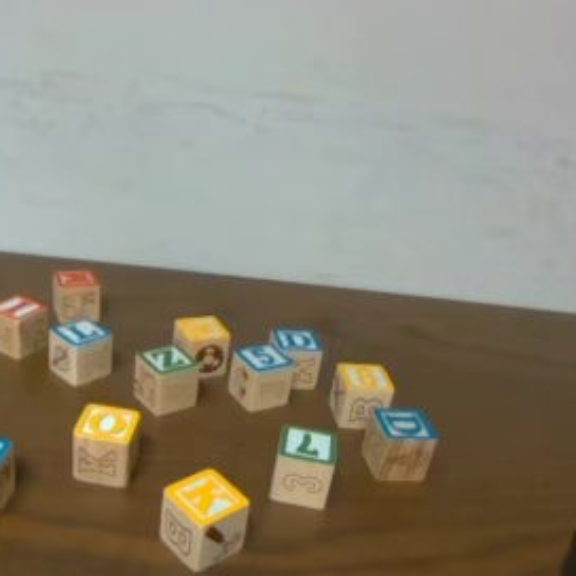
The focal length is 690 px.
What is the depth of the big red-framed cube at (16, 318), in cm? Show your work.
Actual size ≈ 4.1 cm
Edge pixels: (15, 297), (20, 358)
Apparent size = √((20 - 15)² + (358 - 297)²) = 61 px
Depth = focal length · actual size / apparent size = 690 · 4.1 / 61 = 46.4 cm
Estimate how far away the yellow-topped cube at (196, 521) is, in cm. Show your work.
Actual size ≈ 4.5 cm
Edge pixels: (162, 539), (245, 497)
Apparent size = √((245 - 162)² + (539 - 497)²) = 93 px
Depth = focal length · actual size / apparent size = 690 · 4.5 / 93 = 33.4 cm
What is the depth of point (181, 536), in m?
0.316
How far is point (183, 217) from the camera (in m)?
0.596
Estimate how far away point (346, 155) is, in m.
0.565
